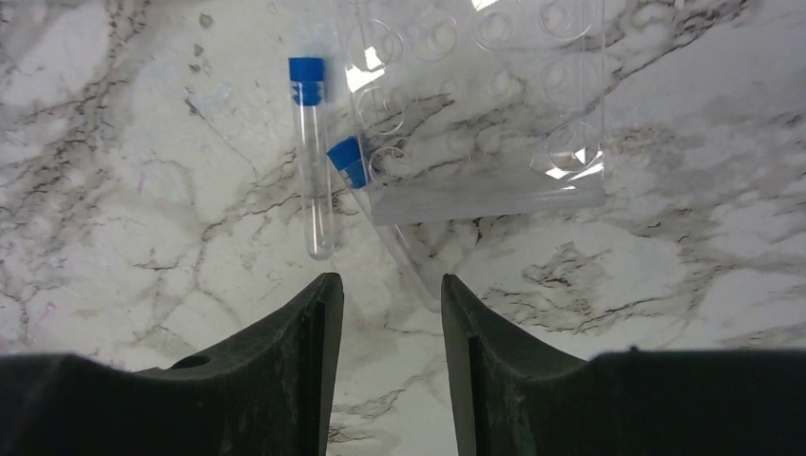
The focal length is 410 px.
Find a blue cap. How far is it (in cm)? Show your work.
Location: (345, 152)
Edge pixels: (339, 142), (365, 185)
Size in the image = √((365 − 339)² + (185 − 142)²) = 50 px
True size ≈ 2.0 cm
Depth = focal length × true size ÷ size in the image = 410 × 2.0 ÷ 50 = 16.4 cm
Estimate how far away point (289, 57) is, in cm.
15.3
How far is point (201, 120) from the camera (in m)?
0.18
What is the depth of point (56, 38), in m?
0.17
